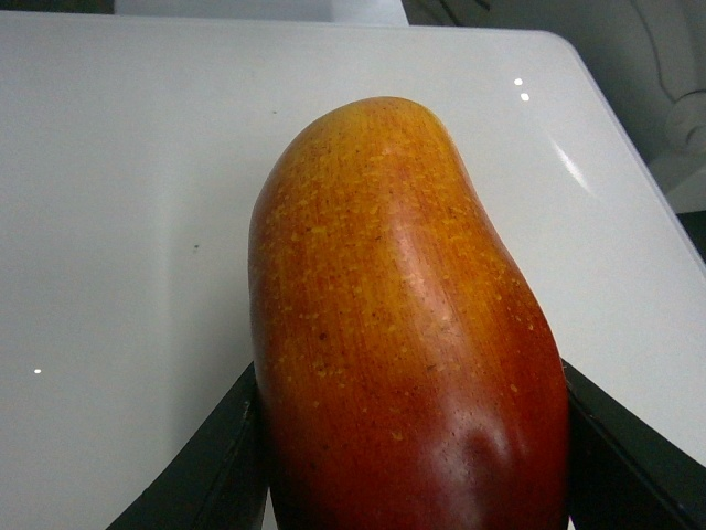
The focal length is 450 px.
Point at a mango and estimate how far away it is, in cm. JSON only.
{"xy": [403, 331], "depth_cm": 6.5}
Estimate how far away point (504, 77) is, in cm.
23.0
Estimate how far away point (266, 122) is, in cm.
18.7
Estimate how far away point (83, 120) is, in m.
0.171
